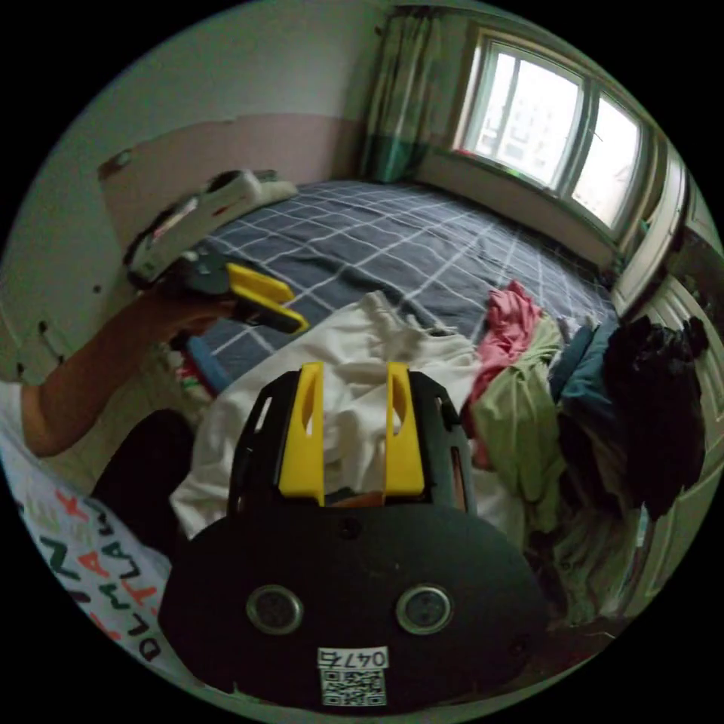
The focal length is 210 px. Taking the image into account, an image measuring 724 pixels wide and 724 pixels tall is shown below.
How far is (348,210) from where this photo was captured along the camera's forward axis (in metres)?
0.782

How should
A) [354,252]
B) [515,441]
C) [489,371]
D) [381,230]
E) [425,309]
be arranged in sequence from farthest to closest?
[381,230] > [354,252] > [425,309] > [489,371] > [515,441]

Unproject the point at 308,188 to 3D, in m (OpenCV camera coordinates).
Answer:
(-0.354, -1.117, 1.023)

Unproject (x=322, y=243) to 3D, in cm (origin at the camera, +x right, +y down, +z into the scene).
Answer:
(-12.7, -36.9, 56.9)

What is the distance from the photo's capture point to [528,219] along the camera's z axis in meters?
1.026

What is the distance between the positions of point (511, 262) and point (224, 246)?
1114 mm

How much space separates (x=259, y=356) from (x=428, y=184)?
1.875m

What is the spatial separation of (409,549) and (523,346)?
480 mm

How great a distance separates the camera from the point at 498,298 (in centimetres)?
47.9

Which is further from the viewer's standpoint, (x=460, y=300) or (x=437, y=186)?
(x=437, y=186)

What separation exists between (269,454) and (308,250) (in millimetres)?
611

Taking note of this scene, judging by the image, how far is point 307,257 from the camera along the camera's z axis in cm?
51.7

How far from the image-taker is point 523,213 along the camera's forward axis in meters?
1.023

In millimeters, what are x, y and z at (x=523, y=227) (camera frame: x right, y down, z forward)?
(1167, -1020, 1085)

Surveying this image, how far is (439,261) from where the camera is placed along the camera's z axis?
0.604 metres

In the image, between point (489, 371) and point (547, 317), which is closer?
point (489, 371)

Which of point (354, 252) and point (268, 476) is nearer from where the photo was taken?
point (268, 476)

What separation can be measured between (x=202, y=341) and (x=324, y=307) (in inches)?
10.06

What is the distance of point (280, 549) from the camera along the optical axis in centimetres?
3.8

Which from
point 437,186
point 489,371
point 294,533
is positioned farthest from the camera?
point 437,186

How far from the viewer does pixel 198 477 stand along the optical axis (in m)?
0.216

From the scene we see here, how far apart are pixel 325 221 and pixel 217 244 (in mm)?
399

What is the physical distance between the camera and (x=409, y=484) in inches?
2.37
